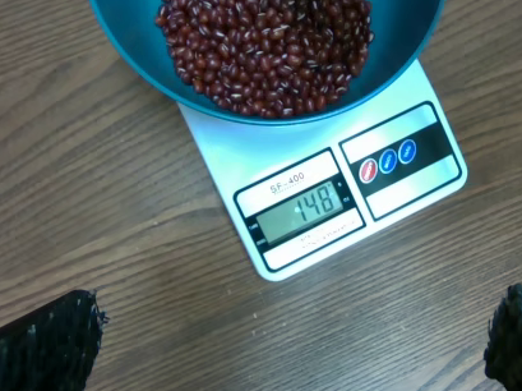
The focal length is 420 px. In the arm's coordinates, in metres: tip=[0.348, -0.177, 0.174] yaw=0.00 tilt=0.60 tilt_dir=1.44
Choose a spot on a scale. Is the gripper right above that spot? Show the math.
Scale: at (403, 212)
Going straight down, the gripper lands at: (277, 259)
Offset right in the image ≈ 0.081 m
Offset up in the image ≈ 0.029 m
Image right, in the arm's axes = (cos(yaw), sin(yaw)) = (cos(0.00), sin(0.00)) = (1.000, 0.000)
Image up, in the arm's axes = (-sin(yaw), cos(yaw)) = (0.000, 1.000)
Move = offset right × image right + offset up × image up = 0.081 × (1.000, 0.000) + 0.029 × (0.000, 1.000) = (0.081, 0.029) m
New position = tip + move = (0.348, -0.177) + (0.081, 0.029) = (0.429, -0.148) m
Distance to move = √(0.081² + 0.029²) = 0.086 m
Lined up (within 0.02 m)? 0.086 ≥ 0.02, so no
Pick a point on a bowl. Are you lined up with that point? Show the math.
Bowl: at (123, 27)
Going straight down, the gripper lands at: (277, 259)
Offset right in the image ≈ -0.076 m
Offset up in the image ≈ 0.112 m
Image right, in the arm's axes = (cos(yaw), sin(yaw)) = (cos(0.00), sin(0.00)) = (1.000, 0.000)
Image up, in the arm's axes = (-sin(yaw), cos(yaw)) = (0.000, 1.000)
Move = offset right × image right + offset up × image up = -0.076 × (1.000, 0.000) + 0.112 × (0.000, 1.000) = (-0.076, 0.112) m
New position = tip + move = (0.348, -0.177) + (-0.076, 0.112) = (0.272, -0.065) m
Distance to move = √((-0.076)² + 0.112²) = 0.135 m
Lined up (within 0.02 m)? 0.135 ≥ 0.02, so no
